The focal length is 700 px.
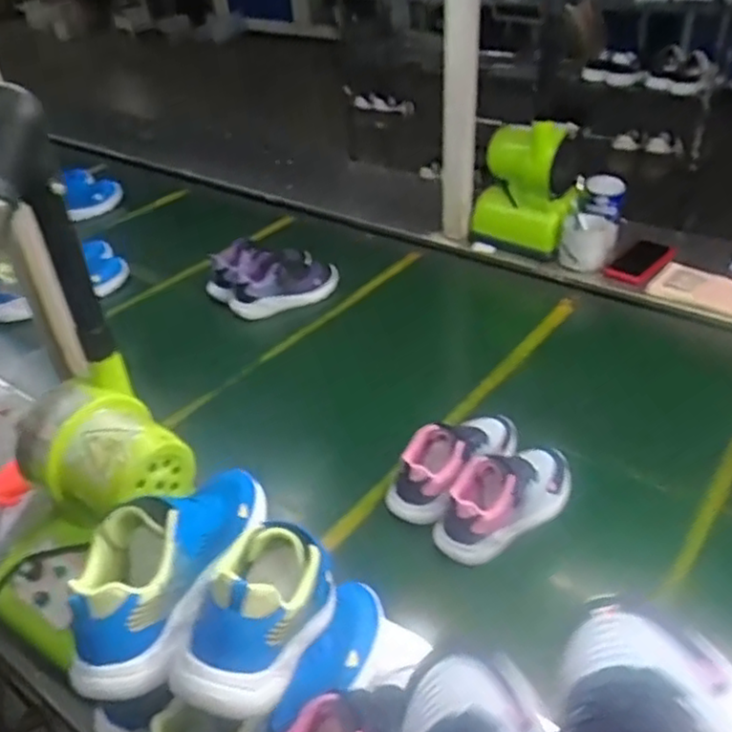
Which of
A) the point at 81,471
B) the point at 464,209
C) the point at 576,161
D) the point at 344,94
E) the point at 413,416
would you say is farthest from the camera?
the point at 344,94

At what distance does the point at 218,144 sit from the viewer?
1.959 metres

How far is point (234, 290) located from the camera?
125.5 cm

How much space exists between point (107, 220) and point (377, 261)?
0.658m

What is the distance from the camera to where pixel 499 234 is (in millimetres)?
1370

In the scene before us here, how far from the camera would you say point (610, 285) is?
1.220 m

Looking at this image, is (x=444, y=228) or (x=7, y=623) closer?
(x=7, y=623)

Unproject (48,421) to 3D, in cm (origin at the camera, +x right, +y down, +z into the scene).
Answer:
(-31.4, 5.5, 69.4)

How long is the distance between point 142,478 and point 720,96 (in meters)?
1.453

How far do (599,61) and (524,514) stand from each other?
1.384 m

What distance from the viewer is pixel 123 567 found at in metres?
0.608

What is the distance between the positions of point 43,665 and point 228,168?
4.509ft

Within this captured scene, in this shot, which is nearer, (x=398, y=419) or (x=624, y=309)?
(x=624, y=309)

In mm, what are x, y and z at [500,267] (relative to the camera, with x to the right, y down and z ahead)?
(241, -177, 1258)

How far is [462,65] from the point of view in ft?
3.786

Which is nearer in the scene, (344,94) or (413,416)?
(413,416)

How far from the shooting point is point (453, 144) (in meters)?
1.231

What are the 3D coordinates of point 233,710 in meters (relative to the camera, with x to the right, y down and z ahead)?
(-0.098, 0.254, 0.518)

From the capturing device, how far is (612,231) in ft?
3.985

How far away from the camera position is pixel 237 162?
181.8cm

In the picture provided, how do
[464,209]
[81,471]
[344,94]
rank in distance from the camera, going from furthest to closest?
[344,94] → [464,209] → [81,471]

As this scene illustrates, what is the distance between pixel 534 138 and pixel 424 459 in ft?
2.016

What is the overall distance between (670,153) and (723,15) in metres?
0.316
